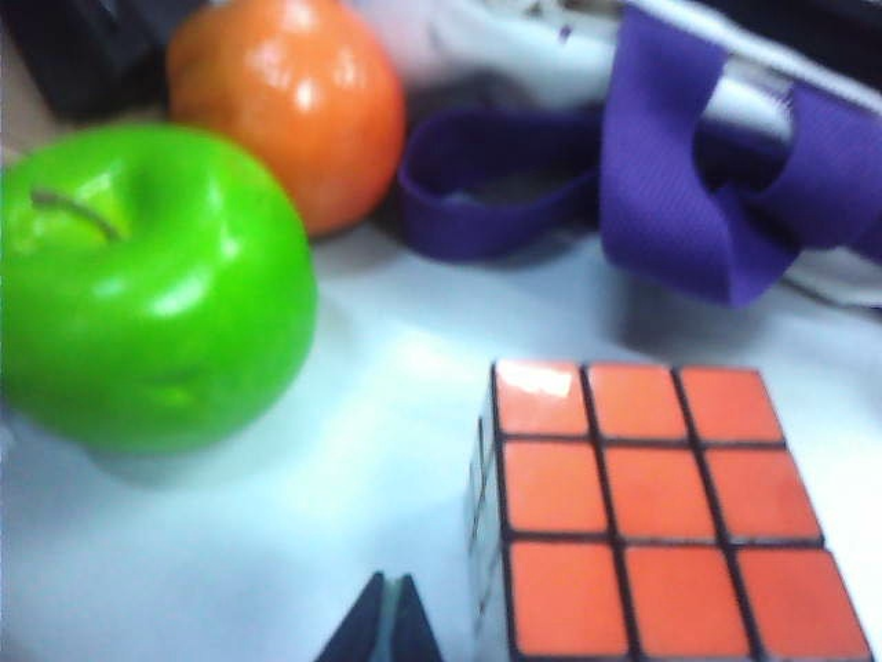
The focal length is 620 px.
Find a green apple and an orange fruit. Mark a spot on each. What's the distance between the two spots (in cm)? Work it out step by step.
Green apple: pixel (145, 283), depth ≈ 13.7 cm
Orange fruit: pixel (291, 112), depth ≈ 18.7 cm
Offset in the image plane ≈ 5.8 cm
Depth offset = 18.7 - 13.7 = 5.0 cm
Total distance = √(offset in the image plane² + depth offset²) = √(5.8² + 5.0²) = 7.7 cm
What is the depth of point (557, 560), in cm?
10.2
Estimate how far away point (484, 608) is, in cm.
12.5
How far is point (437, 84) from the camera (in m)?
0.214
